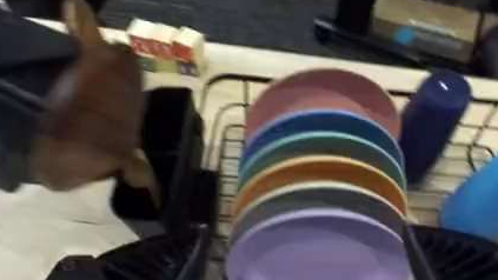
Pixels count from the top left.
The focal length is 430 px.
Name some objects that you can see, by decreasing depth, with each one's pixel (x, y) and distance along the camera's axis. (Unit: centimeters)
- cardboard box: [163, 37], 57.7 cm
- cardboard box: [139, 32], 57.5 cm
- cardboard box: [188, 46], 57.5 cm
- colorful plate: [313, 88], 45.8 cm
- dark blue cup: [432, 114], 44.3 cm
- colorful plate: [342, 121], 40.5 cm
- colorful plate: [336, 144], 38.8 cm
- colorful plate: [305, 168], 37.6 cm
- colorful plate: [351, 198], 36.2 cm

